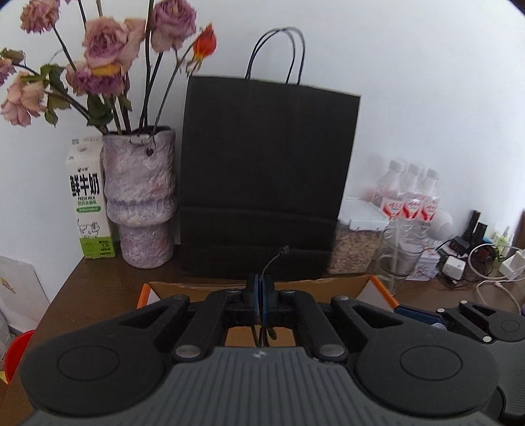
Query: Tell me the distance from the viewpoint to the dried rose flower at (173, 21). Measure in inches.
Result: 7.5 inches.
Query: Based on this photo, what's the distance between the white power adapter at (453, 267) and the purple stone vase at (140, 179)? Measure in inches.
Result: 27.2 inches.
